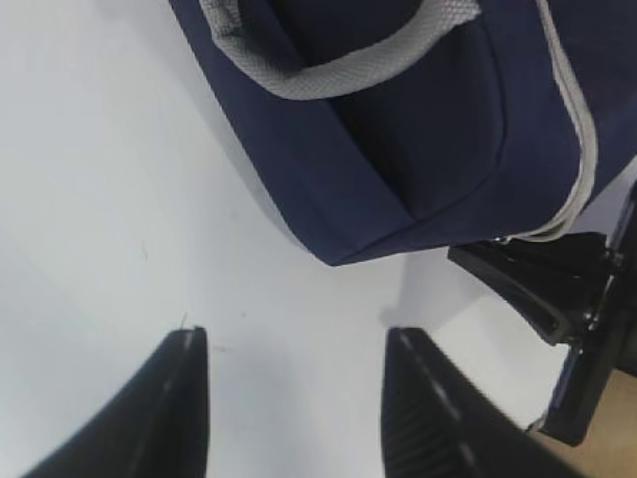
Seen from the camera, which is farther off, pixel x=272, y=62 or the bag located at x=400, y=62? Pixel x=272, y=62, I'd say.
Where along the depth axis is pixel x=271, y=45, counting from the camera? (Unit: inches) The depth is 9.3 inches.
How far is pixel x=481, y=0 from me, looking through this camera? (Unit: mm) 186 millimetres or so.
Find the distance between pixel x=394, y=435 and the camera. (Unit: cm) The depth is 11.1 centimetres.
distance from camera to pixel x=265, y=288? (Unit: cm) Looks like 37.0 centimetres.
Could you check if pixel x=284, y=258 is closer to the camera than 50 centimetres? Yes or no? Yes.
